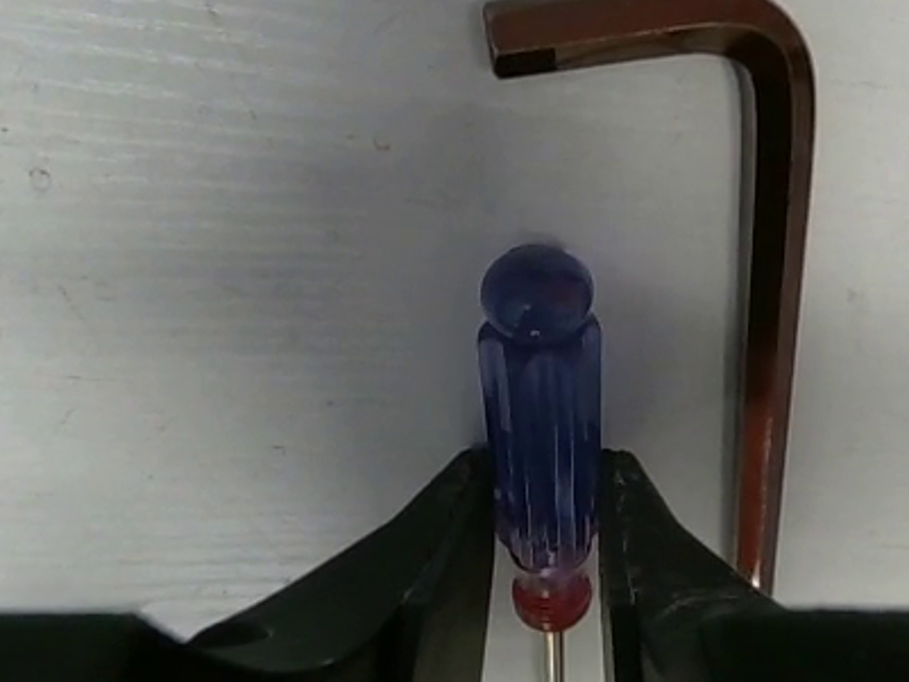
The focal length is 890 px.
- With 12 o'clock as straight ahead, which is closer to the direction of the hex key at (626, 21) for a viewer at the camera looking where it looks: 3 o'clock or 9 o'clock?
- 3 o'clock
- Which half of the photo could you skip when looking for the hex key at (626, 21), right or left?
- left
